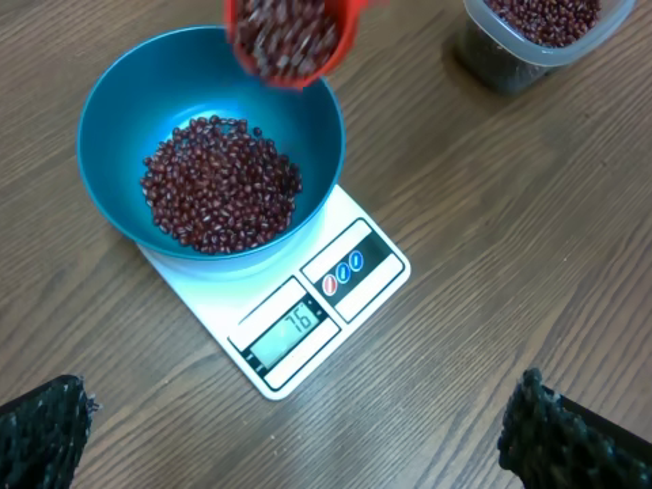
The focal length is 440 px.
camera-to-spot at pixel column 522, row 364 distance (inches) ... 14.1
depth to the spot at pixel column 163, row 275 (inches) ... 12.6
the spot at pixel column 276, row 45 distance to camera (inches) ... 8.1
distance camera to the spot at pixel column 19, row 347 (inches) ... 12.3
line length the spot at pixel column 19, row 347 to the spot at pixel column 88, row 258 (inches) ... 3.1
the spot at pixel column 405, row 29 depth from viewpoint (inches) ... 17.9
